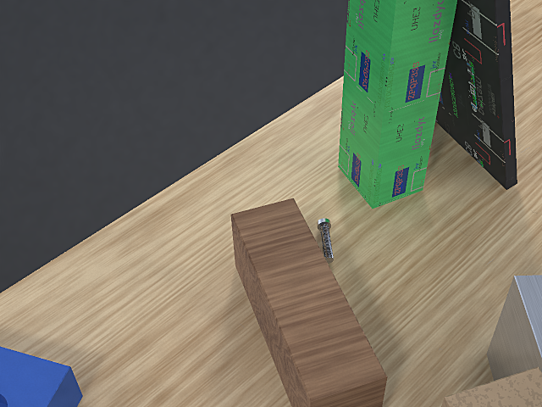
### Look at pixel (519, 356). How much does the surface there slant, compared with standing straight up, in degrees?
0 degrees

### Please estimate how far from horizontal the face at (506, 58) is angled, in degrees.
90 degrees

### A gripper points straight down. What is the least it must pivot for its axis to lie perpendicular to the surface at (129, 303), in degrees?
0 degrees

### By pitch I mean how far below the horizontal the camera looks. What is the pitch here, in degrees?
45 degrees

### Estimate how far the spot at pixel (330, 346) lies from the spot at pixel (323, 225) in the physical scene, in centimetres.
12.9 cm

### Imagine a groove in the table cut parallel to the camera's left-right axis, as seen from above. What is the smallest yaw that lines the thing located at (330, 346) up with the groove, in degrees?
71 degrees

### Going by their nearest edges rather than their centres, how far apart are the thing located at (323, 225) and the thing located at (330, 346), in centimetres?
1.4 cm

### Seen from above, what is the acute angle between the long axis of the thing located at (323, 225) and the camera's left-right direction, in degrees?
87 degrees

